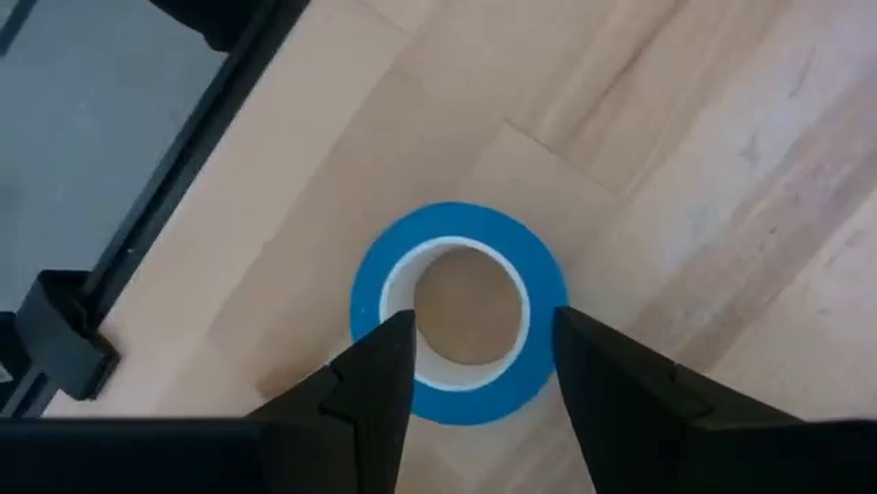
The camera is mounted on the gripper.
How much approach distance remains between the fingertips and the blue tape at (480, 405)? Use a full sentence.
Along where the gripper points, the separation between its tips and the blue tape at (480, 405) is 0.6 cm.
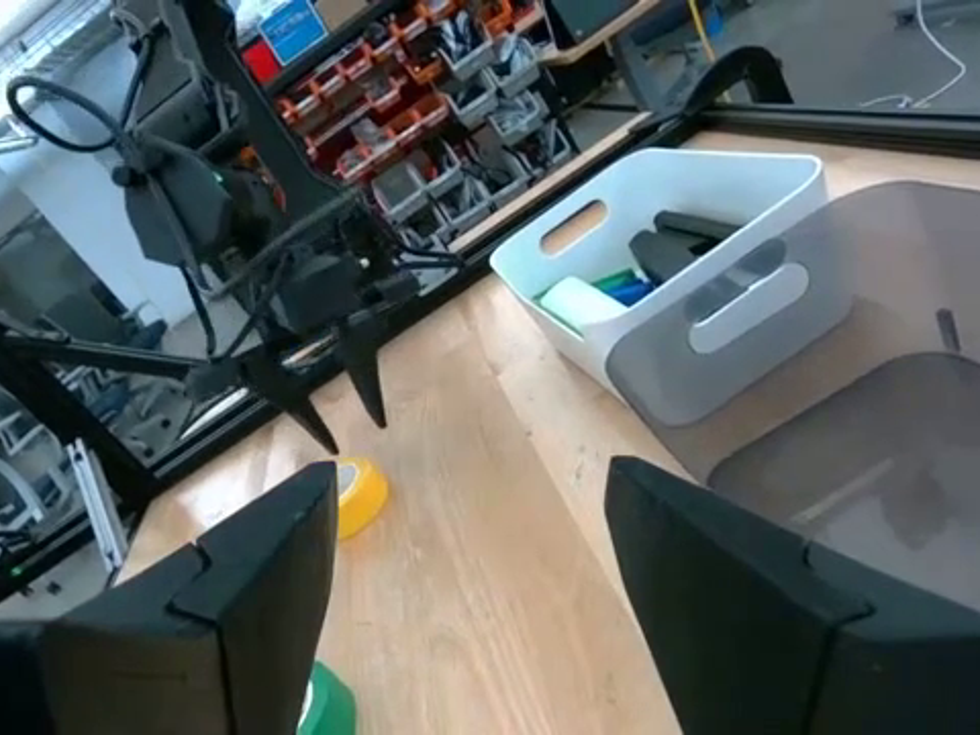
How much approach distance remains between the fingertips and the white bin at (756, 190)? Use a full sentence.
Along where the gripper points, the separation between its tips and the white bin at (756, 190) is 28.6 cm.
